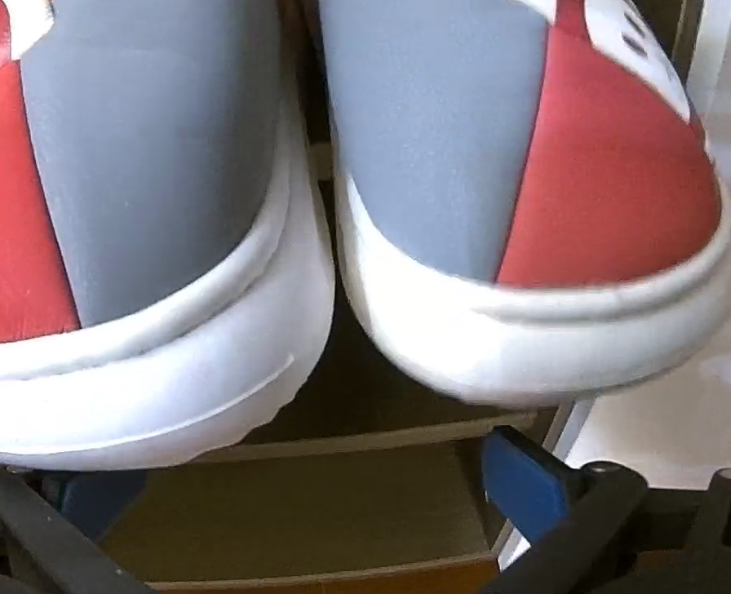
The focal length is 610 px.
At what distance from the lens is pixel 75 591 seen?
0.062 metres

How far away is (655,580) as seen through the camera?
6.4 centimetres

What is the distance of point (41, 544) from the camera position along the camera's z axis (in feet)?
0.235

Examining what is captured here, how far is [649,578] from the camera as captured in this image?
2.53 inches

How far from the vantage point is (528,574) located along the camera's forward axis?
2.76 inches

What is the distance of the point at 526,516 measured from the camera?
11.8 centimetres

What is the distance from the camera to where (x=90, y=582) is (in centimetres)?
6.5

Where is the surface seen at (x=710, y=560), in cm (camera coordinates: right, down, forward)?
(4.6, 3.4, 6.6)

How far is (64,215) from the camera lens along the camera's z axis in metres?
0.102

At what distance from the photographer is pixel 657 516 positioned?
90 millimetres
